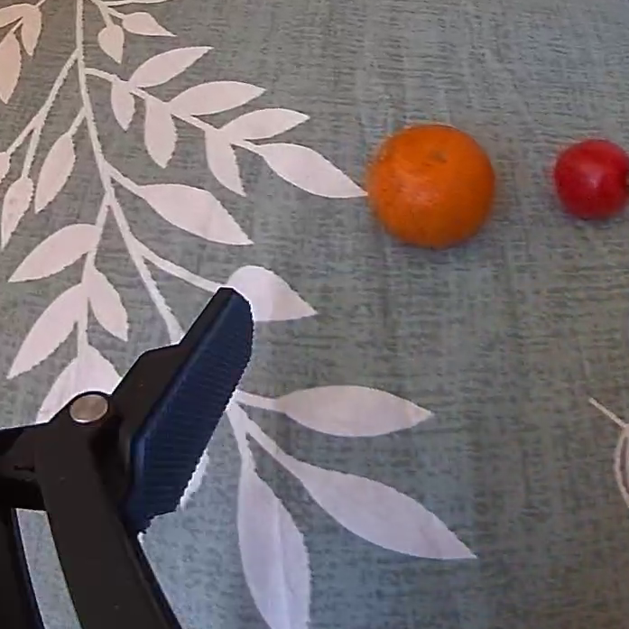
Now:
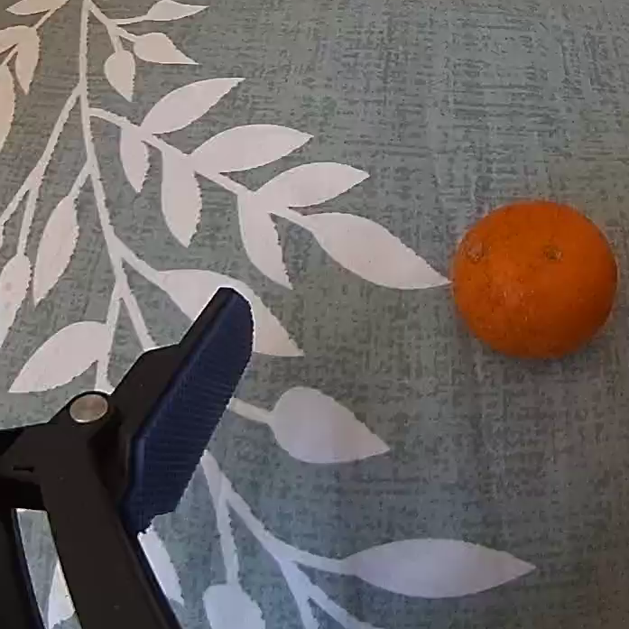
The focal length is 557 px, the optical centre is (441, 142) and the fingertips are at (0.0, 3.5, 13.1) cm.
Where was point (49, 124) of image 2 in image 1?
[50, 80]
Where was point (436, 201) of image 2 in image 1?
[360, 136]
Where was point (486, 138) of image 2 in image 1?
[402, 93]
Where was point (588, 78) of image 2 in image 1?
[491, 52]
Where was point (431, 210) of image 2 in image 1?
[356, 142]
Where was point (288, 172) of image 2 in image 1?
[246, 115]
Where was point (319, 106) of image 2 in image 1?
[271, 68]
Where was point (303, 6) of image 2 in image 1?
out of view
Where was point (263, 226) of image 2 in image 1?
[224, 153]
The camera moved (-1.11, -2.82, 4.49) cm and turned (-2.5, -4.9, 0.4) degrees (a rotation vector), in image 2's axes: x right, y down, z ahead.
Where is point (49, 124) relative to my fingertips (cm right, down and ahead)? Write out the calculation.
In image 1: (50, 80)
Lens distortion: too large to triangulate
Estimated depth ≈ 16.3 cm
Right of the camera ≈ -14.0 cm
Down from the camera ≈ -0.6 cm
Offset = (right, down, depth) - fingertips = (-14.0, -0.6, 16.3) - (0.0, 3.5, 13.1) = (-14.0, -4.1, 3.2) cm
Between the fingers? no
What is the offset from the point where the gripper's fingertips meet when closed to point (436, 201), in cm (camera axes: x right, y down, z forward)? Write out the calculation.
In image 1: (360, 136)
Lens distortion: small
With the camera's turn undone = (360, 136) rotated by (2.5, 4.9, -0.4) degrees = (408, 112)
Disparity in y = 112 - 201 = -89 px
Pixels from centre = 112 - 142 = -30 px
Depth = (focal length · move down - pixels from centre · move ahead) / disparity = (557 · (-2.82) - (-30) · 4.49) / (-89) = (-1570.74 - (-134.7)) / (-89) = -1436.04 / (-89) = 16.1 cm
Right of the camera = (x - centre x) · depth / focal length = (436 - 441) · 16.1 / 557 = -0.1 cm
Down from the camera = (y - centre y) · depth / focal length = (201 - 142) · 16.1 / 557 = 1.7 cm
Offset = (right, down, depth) - fingertips = (-0.1, 1.7, 16.1) - (0.0, 3.5, 13.1) = (-0.1, -1.8, 3.0) cm
Between the fingers? no
